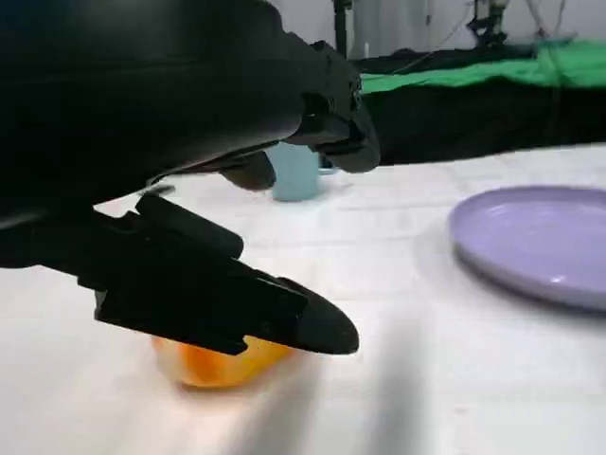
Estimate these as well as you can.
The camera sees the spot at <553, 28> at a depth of 1795 millimeters.
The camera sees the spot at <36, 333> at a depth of 284 millimeters.
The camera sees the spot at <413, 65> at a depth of 1010 millimeters.
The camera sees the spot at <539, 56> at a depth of 1016 millimeters.
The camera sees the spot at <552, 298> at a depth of 242 millimeters.
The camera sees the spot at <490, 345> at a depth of 232 millimeters.
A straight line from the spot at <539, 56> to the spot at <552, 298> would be 1049 millimeters long.
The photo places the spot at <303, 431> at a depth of 189 millimeters.
